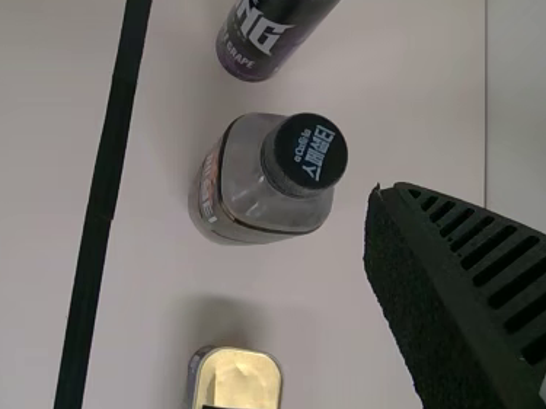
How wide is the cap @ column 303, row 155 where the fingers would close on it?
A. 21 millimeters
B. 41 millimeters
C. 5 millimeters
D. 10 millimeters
B
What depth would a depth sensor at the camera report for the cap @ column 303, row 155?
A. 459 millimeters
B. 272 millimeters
B
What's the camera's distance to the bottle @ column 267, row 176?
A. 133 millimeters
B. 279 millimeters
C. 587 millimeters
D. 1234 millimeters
B
